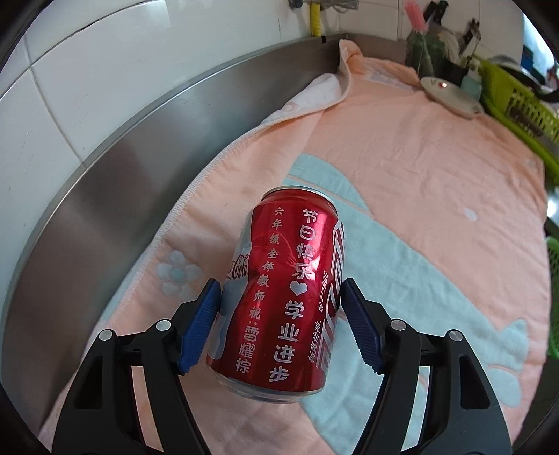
Q: Is the red can at (287,291) more in the foreground than the towel at (420,175)?
A: Yes
Q: Estimate depth: the surface at (112,175). (in cm) Number only.
A: 12.5
Q: What's the distance to the surface at (179,71) from the camera position? (in cm) Number only.
A: 15.4
Q: what is distance of the surface at (203,90) to the camera
(in cm) Number only.
A: 16.7
